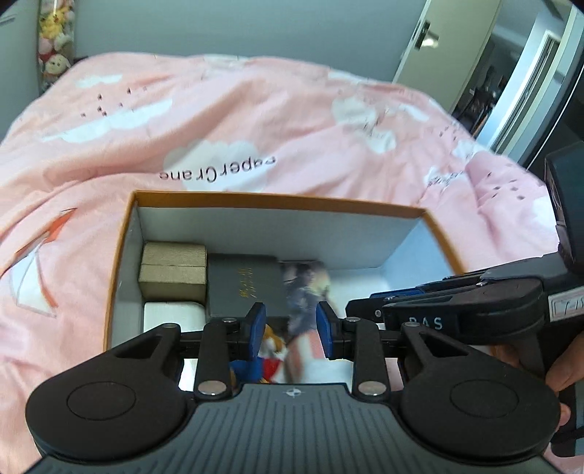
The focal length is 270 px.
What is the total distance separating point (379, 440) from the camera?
0.043 metres

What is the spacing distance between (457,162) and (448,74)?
170.2cm

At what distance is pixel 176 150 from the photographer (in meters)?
0.349

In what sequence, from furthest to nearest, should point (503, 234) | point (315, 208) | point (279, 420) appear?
point (503, 234)
point (315, 208)
point (279, 420)

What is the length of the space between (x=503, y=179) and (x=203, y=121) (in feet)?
1.892

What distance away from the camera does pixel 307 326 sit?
250mm

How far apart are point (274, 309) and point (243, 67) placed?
0.762 metres

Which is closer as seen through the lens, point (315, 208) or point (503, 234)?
point (315, 208)

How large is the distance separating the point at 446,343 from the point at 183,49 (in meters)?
1.974

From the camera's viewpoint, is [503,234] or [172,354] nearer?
[172,354]

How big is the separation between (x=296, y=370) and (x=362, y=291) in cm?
15.2

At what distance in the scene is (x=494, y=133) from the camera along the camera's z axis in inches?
93.37

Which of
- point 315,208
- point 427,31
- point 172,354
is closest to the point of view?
point 172,354

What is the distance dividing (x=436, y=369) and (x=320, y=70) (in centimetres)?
106.3

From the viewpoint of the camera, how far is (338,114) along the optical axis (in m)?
0.499

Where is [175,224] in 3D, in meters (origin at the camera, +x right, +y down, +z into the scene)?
(-0.101, -0.016, 0.217)

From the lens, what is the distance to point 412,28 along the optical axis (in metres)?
1.397

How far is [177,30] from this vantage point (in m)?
1.220

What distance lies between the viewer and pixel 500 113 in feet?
7.404

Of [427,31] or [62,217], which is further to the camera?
[427,31]

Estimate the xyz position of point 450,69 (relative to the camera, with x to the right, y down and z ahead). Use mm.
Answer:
(1305, -1433, 1618)

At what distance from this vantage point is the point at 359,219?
26.8 centimetres

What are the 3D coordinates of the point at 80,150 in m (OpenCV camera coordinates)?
(-0.269, -0.117, 0.249)
